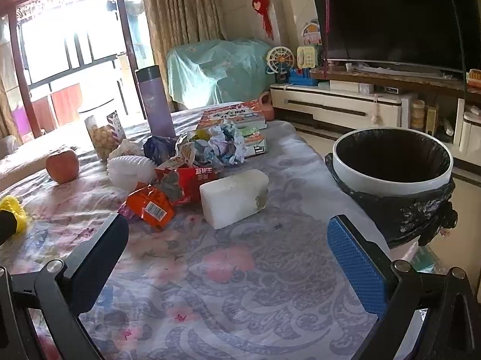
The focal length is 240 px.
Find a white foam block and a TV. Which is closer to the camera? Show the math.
White foam block: pixel (231, 199), depth ≈ 25.4 cm
TV: pixel (390, 28), depth ≈ 102.4 cm
Comparison: 25.4 < 102.4
Closer: white foam block
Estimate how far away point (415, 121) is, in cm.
101.3
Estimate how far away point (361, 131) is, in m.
0.36
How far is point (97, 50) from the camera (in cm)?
284.2
